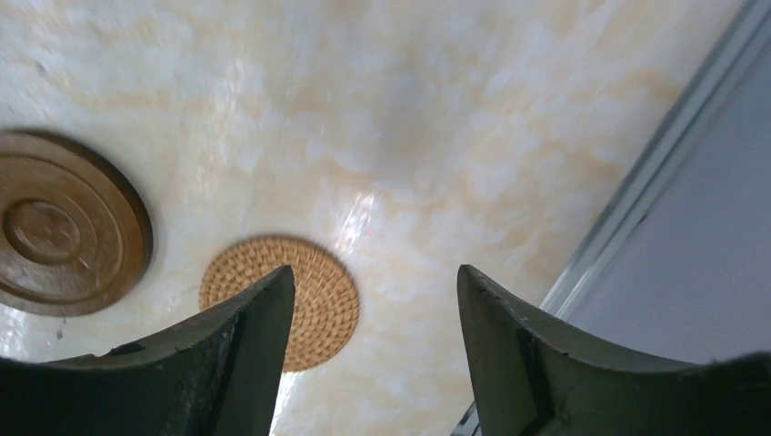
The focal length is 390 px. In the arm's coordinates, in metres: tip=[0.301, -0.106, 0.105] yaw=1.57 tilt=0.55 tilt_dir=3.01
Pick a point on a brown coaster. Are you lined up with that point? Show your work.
Brown coaster: at (75, 235)
Spot straight below the gripper: (366, 207)
Error right in the image ≈ -0.164 m
Error up in the image ≈ -0.012 m
Image right, in the arm's axes = (cos(yaw), sin(yaw)) = (cos(1.57), sin(1.57)) = (0.001, 1.000)
Image up, in the arm's axes = (-sin(yaw), cos(yaw)) = (-1.000, 0.001)
Move = error right × image right + error up × image up = -0.164 × (0.001, 1.000) + (-0.012) × (-1.000, 0.001) = (0.012, -0.164) m
New position = tip + move = (0.301, -0.106) + (0.012, -0.164) = (0.313, -0.270) m
Distance to move = √(0.012² + (-0.164)²) = 0.164 m
Lined up (within 0.02 m)? 0.164 ≥ 0.02, so no
